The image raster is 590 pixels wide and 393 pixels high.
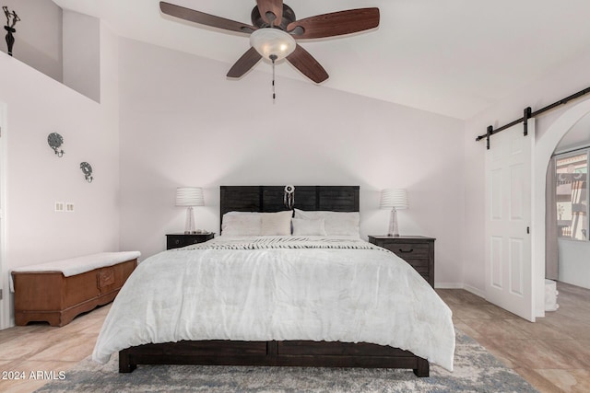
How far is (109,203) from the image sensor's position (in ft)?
14.6

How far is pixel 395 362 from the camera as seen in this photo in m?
2.01

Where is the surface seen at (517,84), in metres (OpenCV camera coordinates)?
(2.31, -1.17, 3.30)

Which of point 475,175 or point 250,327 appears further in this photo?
point 475,175

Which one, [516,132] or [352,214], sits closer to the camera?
[516,132]

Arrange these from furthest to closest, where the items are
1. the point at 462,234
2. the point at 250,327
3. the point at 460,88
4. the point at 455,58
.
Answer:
1. the point at 462,234
2. the point at 460,88
3. the point at 455,58
4. the point at 250,327

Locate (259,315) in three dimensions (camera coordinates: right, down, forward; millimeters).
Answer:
(-223, 746, 1998)

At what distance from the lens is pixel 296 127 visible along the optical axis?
4547 mm

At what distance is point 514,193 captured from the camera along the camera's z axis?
11.1 feet

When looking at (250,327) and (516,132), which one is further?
(516,132)

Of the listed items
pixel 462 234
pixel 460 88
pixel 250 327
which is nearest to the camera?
pixel 250 327

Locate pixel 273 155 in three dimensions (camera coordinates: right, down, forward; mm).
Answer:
(-309, -592, 4543)

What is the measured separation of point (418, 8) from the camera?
8.36ft

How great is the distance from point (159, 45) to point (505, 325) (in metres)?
5.44

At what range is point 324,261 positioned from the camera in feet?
6.99

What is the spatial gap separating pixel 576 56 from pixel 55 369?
15.3ft

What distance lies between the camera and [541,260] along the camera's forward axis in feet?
10.5

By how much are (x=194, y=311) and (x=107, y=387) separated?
65 centimetres

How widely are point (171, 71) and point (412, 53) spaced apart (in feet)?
10.8

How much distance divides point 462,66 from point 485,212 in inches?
70.8

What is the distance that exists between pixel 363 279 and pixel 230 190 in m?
2.80

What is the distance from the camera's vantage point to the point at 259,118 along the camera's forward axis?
4570 millimetres

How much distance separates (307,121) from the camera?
4.55 metres
